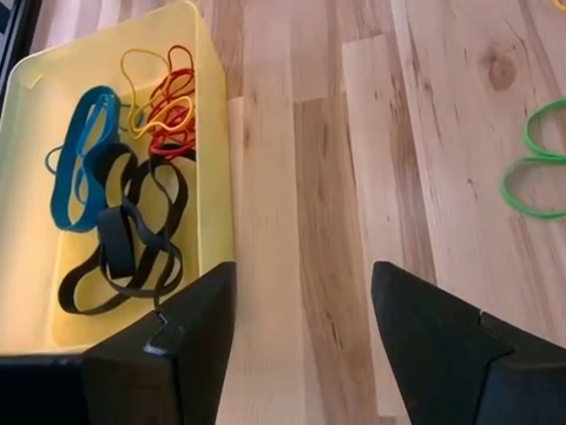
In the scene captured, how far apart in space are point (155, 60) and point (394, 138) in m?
0.224

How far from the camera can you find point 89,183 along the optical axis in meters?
0.318

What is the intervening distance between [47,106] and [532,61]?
408 mm

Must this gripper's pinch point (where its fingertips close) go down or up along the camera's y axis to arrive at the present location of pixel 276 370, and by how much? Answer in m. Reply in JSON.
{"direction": "down", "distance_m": 0.086}

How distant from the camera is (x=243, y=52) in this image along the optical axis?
350 mm

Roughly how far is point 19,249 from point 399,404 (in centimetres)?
30.9

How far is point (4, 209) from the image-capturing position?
0.998 feet

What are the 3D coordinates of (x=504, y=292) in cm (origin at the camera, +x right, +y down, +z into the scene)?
(13.4, 4.8, 23.1)

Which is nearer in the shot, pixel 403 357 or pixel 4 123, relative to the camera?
pixel 403 357

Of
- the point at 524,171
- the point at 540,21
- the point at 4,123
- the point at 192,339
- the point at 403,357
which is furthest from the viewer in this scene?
the point at 4,123

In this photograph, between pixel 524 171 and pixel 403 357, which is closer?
pixel 403 357

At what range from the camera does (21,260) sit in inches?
12.09

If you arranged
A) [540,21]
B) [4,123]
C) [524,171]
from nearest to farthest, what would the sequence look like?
[524,171] < [540,21] < [4,123]

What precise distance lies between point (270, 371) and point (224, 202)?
0.406 ft

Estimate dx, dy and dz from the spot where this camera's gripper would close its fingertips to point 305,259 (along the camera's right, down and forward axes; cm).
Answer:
(0.8, 1.3, 16.4)

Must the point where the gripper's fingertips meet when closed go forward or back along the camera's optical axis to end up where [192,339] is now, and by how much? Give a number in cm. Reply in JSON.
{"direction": "back", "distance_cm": 4.5}

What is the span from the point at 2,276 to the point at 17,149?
0.365 feet

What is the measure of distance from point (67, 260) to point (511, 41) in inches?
15.47

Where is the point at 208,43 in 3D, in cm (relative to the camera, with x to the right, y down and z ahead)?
(-6.1, -13.8, 31.0)

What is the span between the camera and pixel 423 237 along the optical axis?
0.254 m

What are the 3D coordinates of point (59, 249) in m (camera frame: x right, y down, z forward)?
(-0.198, 0.033, 0.332)

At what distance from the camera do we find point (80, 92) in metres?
0.365

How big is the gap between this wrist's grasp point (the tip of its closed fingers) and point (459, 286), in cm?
16.7

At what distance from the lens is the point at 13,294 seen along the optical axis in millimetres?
294

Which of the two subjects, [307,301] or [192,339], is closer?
[192,339]

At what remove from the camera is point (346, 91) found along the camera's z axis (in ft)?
1.005

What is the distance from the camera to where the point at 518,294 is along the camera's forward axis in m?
0.229
